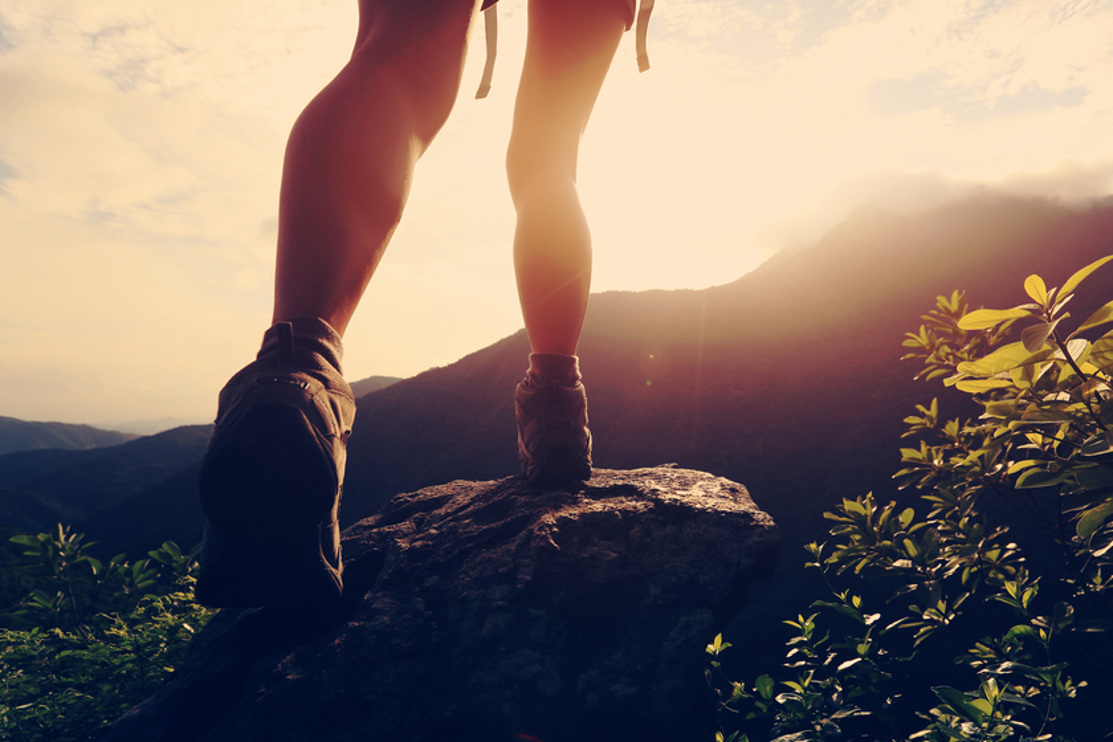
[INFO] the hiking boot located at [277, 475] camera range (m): 0.496
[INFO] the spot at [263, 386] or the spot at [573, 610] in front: spot at [263, 386]
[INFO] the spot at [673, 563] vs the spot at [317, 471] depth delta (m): 0.232
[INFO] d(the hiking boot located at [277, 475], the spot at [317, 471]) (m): 0.027
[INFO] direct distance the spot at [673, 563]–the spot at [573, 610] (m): 0.127
